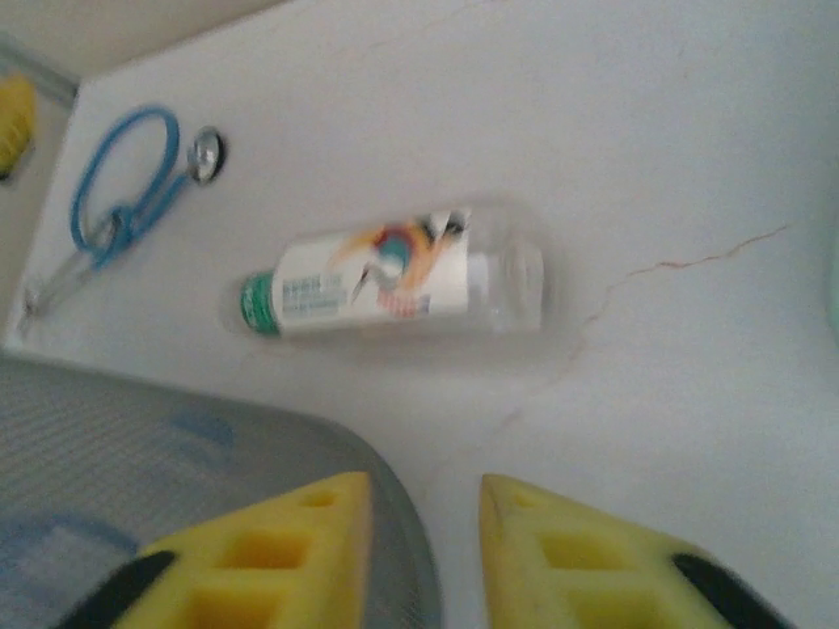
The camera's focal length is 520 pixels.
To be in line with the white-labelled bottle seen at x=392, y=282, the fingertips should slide 0.5 inches left.
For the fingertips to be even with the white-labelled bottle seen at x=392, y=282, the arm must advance 5.5 inches.
